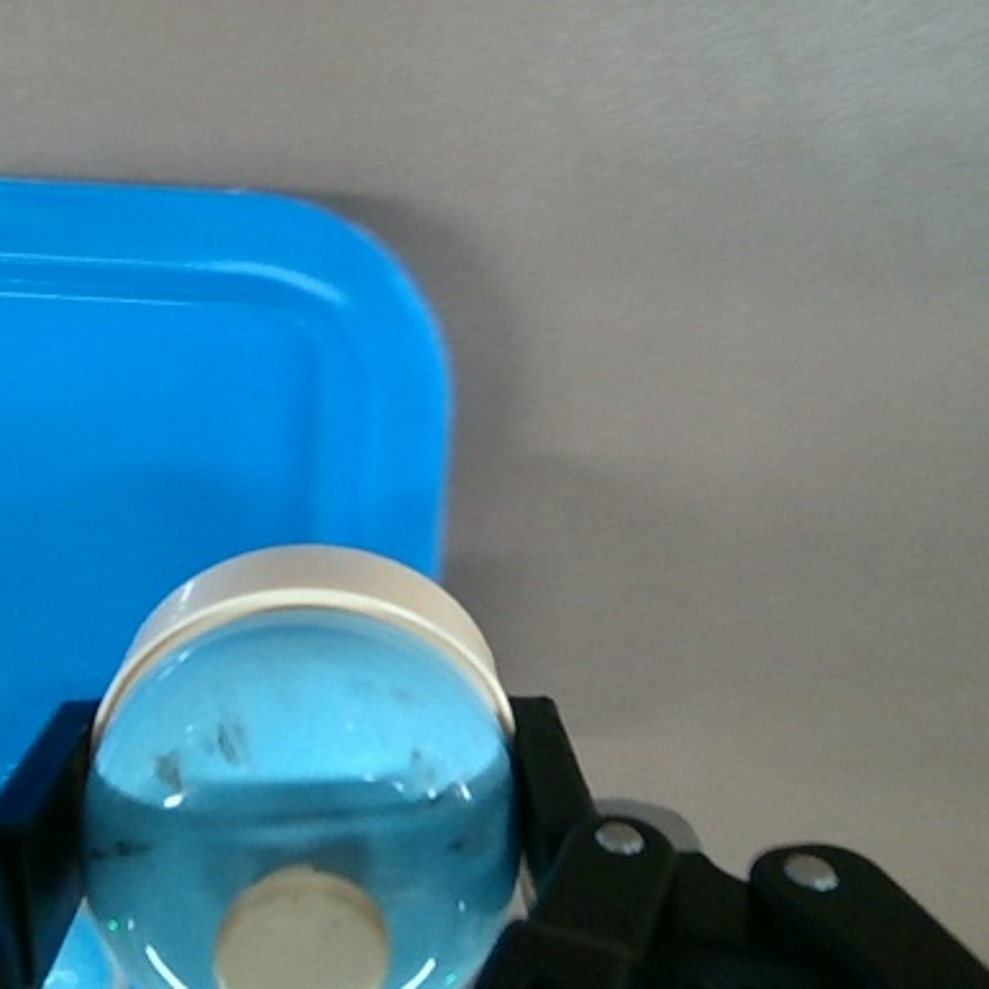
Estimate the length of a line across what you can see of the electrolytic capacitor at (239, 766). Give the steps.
Physical size: about 5.3 cm
Endpoints: (90, 766), (511, 766)
Size in pixels = 511 - 90 = 421 px
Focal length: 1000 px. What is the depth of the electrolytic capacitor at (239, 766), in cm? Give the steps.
Depth = focal length * physical size / size in pixels = 1000 * 5.3 / 421 = 12.6 cm
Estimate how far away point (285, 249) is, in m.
0.169
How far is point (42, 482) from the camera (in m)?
0.211
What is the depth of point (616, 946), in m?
0.088
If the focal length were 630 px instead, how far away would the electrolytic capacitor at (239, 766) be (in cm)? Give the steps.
Depth = focal length * physical size / size in pixels = 630 * 5.3 / 421 = 7.9 cm
